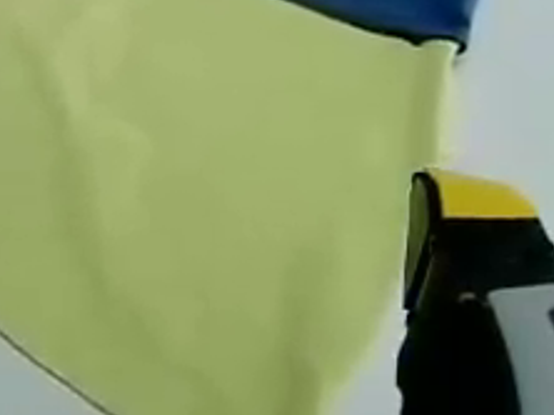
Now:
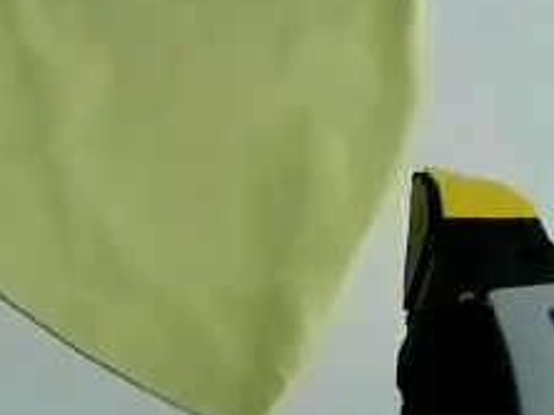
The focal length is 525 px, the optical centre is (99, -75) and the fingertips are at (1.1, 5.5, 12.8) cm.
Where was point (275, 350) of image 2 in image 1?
out of view
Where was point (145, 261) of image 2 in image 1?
[172, 331]
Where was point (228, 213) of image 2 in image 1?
[254, 291]
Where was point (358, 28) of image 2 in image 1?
[386, 119]
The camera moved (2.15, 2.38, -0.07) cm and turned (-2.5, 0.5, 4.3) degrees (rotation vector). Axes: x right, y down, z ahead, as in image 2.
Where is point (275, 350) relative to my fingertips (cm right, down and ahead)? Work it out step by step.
In image 1: out of view, so can't triangulate
Estimated depth ≈ 12.7 cm
Right of the camera ≈ 5.9 cm
Down from the camera ≈ 14.3 cm
Offset = (right, down, depth) - fingertips = (5.9, 14.3, 12.7) - (1.1, 5.5, 12.8) = (4.8, 8.8, -0.1) cm
Between the fingers? no
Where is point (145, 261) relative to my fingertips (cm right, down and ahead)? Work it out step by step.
In image 1: (172, 331)
Lens distortion: too large to triangulate
Estimated depth ≈ 16.4 cm
Right of the camera ≈ 1.7 cm
Down from the camera ≈ 12.3 cm
Offset = (right, down, depth) - fingertips = (1.7, 12.3, 16.4) - (1.1, 5.5, 12.8) = (0.6, 6.8, 3.6) cm
Between the fingers? no
